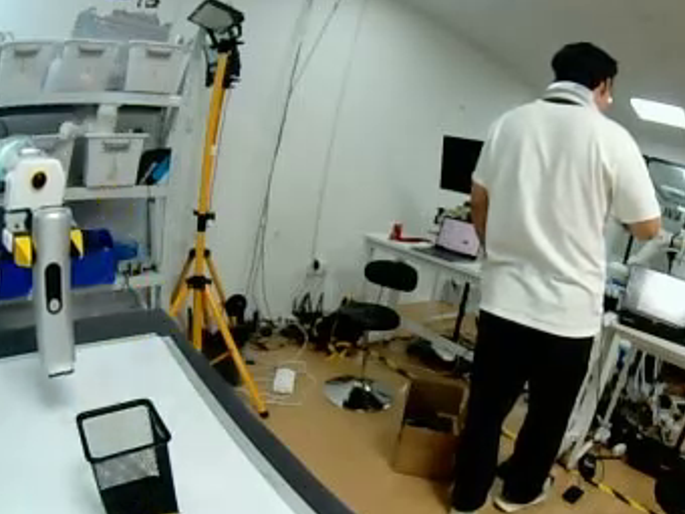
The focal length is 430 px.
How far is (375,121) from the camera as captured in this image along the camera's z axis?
128.50 inches

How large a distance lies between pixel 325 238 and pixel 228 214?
803 mm

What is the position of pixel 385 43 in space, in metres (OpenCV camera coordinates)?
(0.261, -1.748, 3.143)

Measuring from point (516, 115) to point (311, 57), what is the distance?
2.117 m

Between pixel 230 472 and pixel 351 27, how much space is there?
321.9cm

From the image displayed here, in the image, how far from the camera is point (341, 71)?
2.987 m

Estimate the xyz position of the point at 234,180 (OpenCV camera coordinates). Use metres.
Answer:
(-0.708, -0.511, 2.692)

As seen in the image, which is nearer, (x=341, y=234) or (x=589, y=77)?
(x=589, y=77)

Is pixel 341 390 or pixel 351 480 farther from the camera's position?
pixel 341 390

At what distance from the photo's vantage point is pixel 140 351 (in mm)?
660

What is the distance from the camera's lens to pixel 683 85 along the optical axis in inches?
106.02

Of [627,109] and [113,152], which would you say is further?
[627,109]

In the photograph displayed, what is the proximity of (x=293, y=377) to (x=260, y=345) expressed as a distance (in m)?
0.568

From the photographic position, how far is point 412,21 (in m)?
3.228

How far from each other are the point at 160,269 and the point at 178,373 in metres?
1.597

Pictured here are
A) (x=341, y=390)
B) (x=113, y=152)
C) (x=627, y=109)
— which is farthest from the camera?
(x=627, y=109)

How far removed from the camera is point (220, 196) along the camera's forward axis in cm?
266.0

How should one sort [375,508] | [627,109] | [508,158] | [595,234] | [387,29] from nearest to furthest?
[595,234] → [508,158] → [375,508] → [387,29] → [627,109]

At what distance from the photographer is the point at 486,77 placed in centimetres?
391.5

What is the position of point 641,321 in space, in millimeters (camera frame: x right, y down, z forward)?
(1294, 235, 1508)

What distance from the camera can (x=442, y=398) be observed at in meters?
1.736

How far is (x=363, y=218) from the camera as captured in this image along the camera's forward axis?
3.405 metres

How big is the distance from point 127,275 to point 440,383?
1.548m
